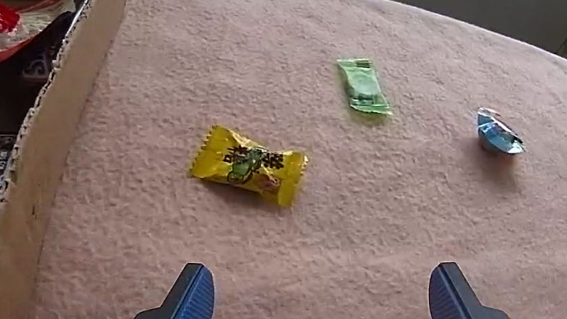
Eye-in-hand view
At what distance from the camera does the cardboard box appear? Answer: Somewhere near 130 millimeters.
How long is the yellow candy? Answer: I'd say 48 millimeters.
